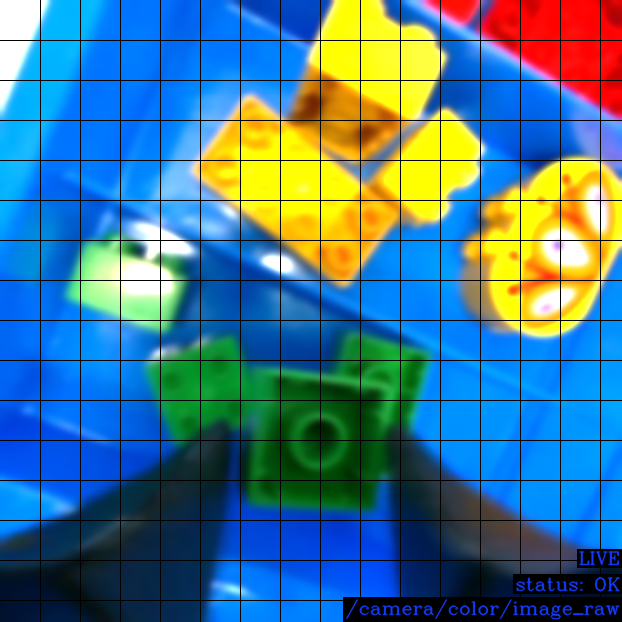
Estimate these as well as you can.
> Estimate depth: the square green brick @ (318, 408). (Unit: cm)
Measured from the camera, the square green brick @ (318, 408) is 15.5 centimetres away.
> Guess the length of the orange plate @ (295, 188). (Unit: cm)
Lengthwise, the orange plate @ (295, 188) comes in at around 6.4 centimetres.
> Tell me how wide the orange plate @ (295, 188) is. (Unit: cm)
For the orange plate @ (295, 188), the width is 3.3 centimetres.
